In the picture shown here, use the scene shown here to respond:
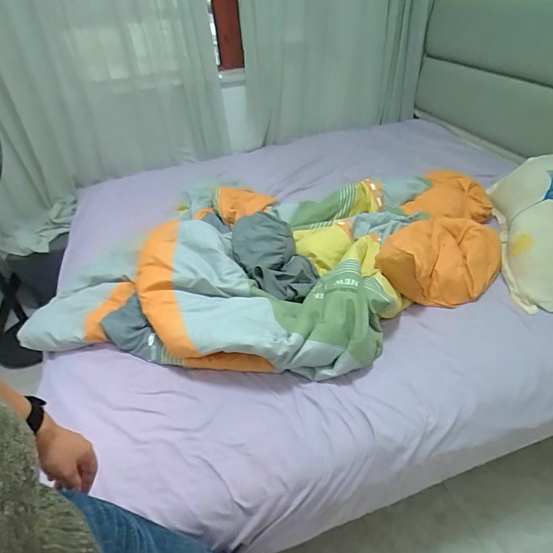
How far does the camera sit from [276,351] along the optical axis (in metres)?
0.86

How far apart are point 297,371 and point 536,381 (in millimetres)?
585

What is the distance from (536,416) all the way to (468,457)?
186 mm

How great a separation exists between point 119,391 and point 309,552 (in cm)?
72.0

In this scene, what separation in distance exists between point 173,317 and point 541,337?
977mm

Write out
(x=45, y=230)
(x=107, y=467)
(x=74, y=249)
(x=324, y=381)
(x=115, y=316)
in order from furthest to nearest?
1. (x=45, y=230)
2. (x=74, y=249)
3. (x=115, y=316)
4. (x=324, y=381)
5. (x=107, y=467)

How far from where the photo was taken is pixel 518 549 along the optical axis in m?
1.08

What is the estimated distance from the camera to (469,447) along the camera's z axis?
88.6 cm

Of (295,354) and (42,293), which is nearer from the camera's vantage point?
(295,354)

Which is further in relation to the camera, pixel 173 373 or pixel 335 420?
pixel 173 373

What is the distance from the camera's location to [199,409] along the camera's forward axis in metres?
0.88

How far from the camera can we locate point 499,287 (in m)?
1.13

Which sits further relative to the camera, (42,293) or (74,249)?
(42,293)

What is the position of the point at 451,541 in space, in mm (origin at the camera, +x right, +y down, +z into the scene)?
(506, 767, 1098)

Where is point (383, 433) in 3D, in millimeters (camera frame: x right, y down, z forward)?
(240, 352, 853)

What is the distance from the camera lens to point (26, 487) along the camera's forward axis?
9.28 inches

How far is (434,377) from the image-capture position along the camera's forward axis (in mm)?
936

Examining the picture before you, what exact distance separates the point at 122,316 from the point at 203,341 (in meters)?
0.34

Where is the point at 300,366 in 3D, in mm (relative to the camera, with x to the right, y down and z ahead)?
(59, 220, 930)

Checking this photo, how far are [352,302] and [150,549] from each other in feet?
2.03

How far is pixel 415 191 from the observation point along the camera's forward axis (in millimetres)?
1472

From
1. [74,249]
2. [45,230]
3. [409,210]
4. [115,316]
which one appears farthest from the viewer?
[45,230]

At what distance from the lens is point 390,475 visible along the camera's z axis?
0.85 metres
